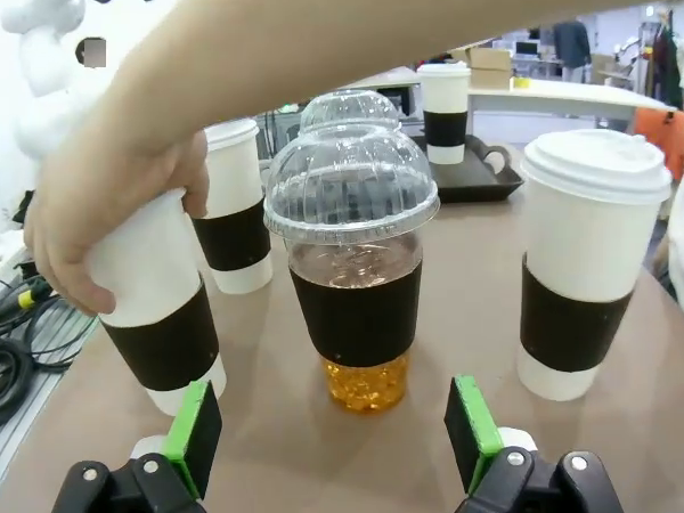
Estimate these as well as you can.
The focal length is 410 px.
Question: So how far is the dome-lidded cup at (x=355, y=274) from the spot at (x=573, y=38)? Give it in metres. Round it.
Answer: approx. 6.25m

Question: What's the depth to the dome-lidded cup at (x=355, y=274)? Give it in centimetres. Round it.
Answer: approx. 19cm

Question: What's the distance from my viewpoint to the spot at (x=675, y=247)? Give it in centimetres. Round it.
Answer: approx. 34cm

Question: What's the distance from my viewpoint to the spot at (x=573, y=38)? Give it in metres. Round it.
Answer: approx. 4.56m

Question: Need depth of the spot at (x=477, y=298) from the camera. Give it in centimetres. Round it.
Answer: approx. 36cm

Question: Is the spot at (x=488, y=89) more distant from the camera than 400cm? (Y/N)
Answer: N

